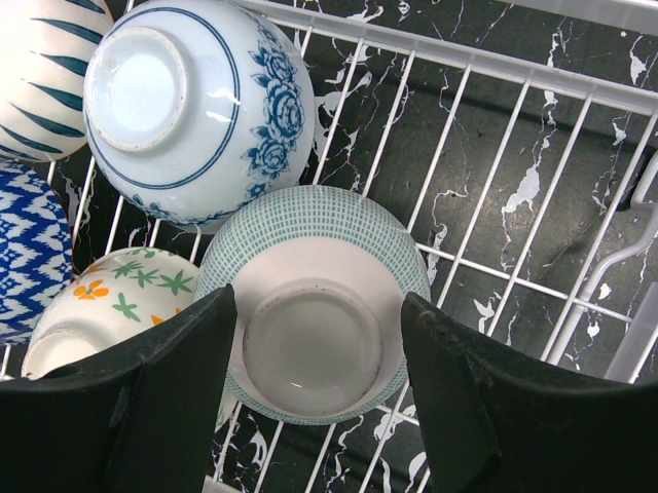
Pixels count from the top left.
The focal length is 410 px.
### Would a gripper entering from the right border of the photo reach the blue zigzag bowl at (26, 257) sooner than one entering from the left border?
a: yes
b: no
b

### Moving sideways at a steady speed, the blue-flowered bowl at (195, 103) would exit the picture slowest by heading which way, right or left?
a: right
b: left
a

